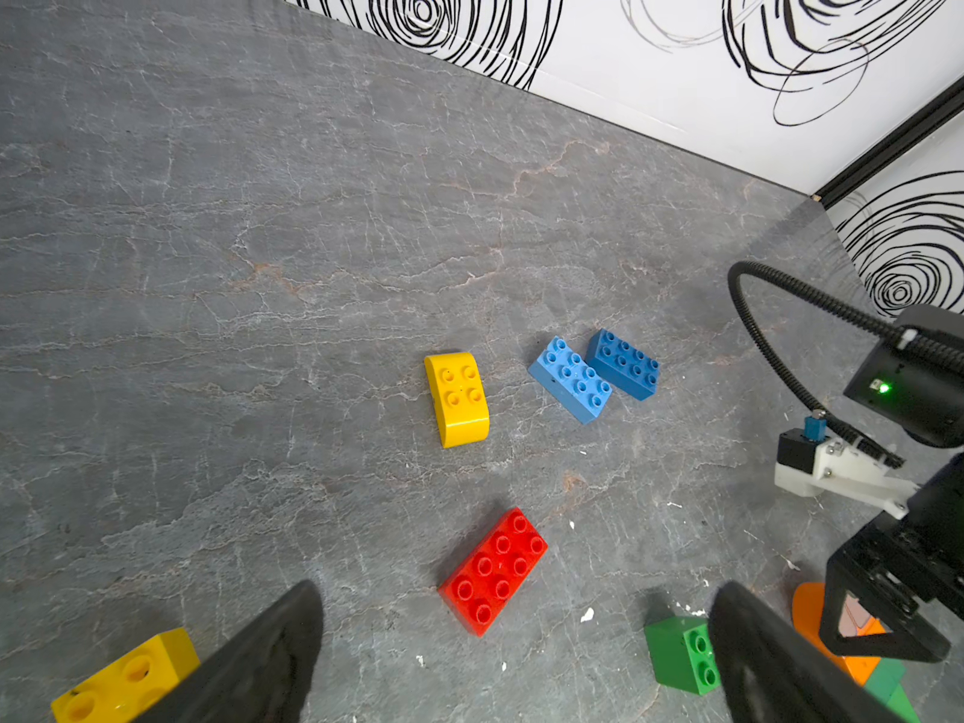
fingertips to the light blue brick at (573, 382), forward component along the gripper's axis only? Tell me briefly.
Still 21.7 centimetres.
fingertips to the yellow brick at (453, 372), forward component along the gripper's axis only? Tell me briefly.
Still 18.4 centimetres.
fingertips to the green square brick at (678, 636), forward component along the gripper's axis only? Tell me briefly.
Still 9.4 centimetres.
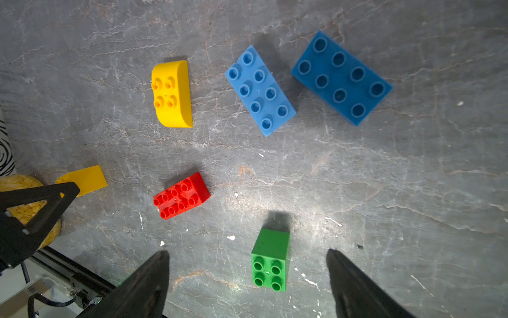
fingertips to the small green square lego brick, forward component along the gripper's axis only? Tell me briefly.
Still 5.0 centimetres.
